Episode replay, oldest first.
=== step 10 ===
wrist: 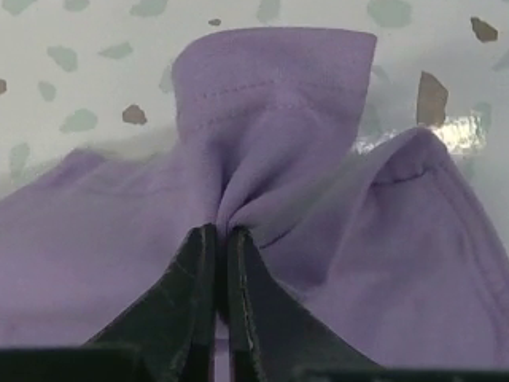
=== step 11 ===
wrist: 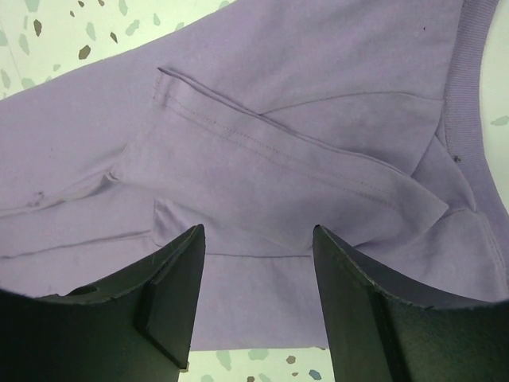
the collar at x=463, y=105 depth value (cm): 17.3
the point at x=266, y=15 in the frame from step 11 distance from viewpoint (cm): 18.7
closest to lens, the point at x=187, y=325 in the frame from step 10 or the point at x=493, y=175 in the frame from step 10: point at x=187, y=325 in the frame from step 10
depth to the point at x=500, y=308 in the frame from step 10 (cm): 24.3
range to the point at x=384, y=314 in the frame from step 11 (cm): 6.4
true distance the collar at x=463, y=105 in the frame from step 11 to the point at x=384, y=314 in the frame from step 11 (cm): 15.9
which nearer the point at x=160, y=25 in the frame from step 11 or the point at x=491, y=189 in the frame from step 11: point at x=491, y=189 in the frame from step 11
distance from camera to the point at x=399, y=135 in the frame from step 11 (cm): 18.4
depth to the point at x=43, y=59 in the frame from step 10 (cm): 27.0
